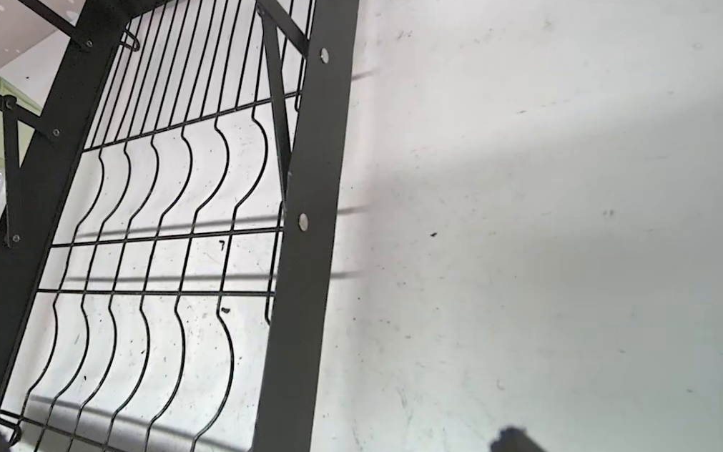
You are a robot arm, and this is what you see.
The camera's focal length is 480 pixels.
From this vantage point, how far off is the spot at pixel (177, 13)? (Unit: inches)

about 16.8 in

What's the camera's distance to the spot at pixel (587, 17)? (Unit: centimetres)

about 27.3 cm

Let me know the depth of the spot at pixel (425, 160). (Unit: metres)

about 0.284 m

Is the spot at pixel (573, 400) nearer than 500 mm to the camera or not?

yes

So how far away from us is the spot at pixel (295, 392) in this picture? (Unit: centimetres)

about 22.3 cm

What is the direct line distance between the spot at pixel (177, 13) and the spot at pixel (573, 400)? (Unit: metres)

about 0.416 m

